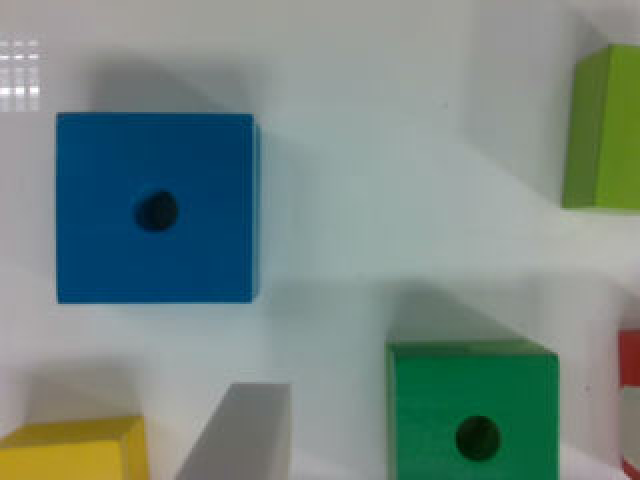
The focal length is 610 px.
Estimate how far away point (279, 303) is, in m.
0.252
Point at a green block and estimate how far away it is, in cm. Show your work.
Position in the image: (475, 407)
Opposite edges: (389, 410), (557, 410)
Size in pixels = 557 - 389 = 168 px
Actual size ≈ 6.0 cm
Depth = focal length · actual size / size in pixels = 610 · 6.0 / 168 = 21.8 cm
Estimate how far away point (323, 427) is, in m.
0.254
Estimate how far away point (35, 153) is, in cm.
24.9
